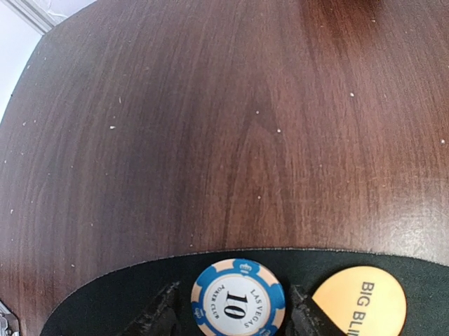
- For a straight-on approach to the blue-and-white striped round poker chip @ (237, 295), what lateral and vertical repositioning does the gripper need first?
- 2 mm right and 5 mm up
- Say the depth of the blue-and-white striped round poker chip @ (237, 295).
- 88 mm
